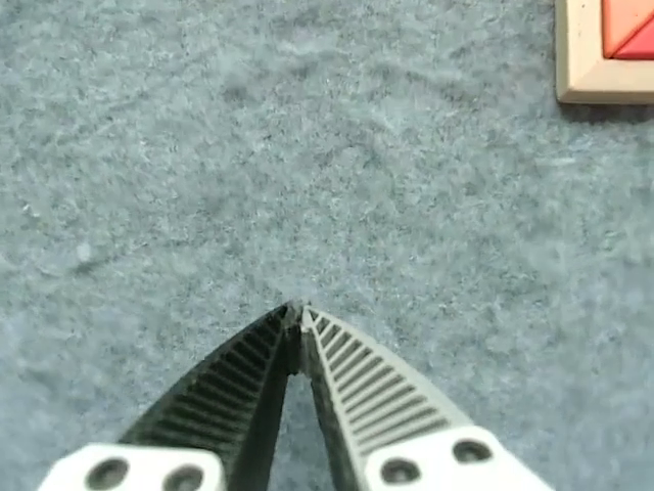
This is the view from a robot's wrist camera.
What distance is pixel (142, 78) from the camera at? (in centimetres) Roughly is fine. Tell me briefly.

The depth of pixel (142, 78) is 15 cm.

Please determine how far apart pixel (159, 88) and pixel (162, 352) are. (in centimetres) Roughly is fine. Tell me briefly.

The segment joining pixel (159, 88) and pixel (162, 352) has a length of 8 cm.

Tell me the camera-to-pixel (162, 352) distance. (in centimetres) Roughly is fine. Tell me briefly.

Pixel (162, 352) appears at a camera distance of 14 cm.

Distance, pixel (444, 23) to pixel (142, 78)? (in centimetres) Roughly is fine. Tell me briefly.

A straight line from pixel (444, 23) to pixel (142, 78) would be 10 cm long.

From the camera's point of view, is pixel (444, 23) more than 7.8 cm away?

yes

